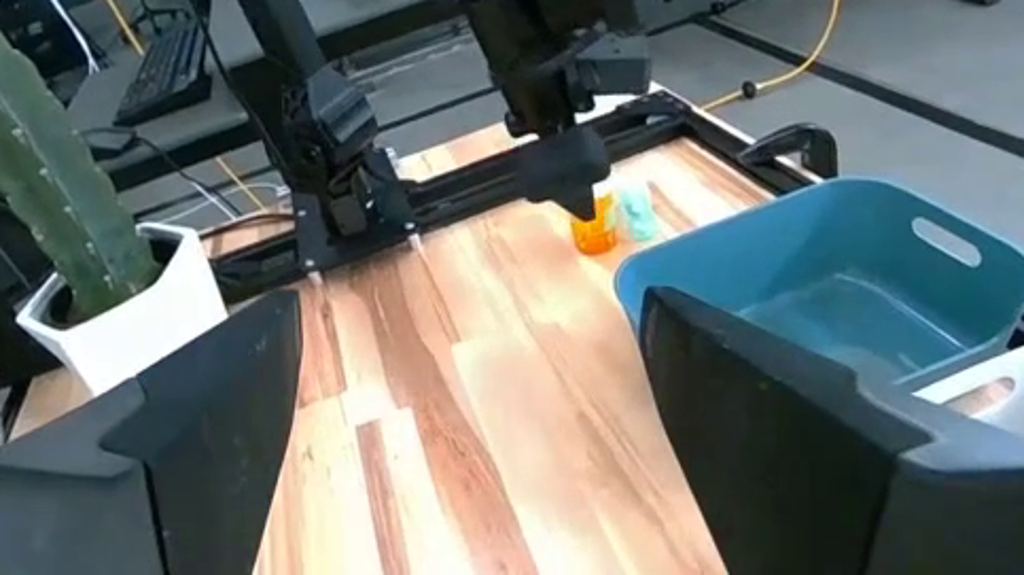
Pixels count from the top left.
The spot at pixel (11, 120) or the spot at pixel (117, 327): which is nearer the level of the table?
the spot at pixel (117, 327)
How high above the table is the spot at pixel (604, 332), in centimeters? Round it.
approximately 0 centimetres
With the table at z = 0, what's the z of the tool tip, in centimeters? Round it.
approximately 32 centimetres
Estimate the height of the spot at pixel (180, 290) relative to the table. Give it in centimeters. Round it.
approximately 12 centimetres
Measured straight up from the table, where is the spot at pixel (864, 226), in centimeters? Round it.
approximately 5 centimetres
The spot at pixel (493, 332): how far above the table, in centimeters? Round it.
approximately 0 centimetres
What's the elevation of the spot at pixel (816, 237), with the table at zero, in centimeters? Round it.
approximately 5 centimetres
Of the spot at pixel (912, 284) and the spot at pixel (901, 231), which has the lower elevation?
the spot at pixel (912, 284)
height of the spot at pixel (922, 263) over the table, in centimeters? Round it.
approximately 4 centimetres
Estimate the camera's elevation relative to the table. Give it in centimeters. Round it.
approximately 39 centimetres
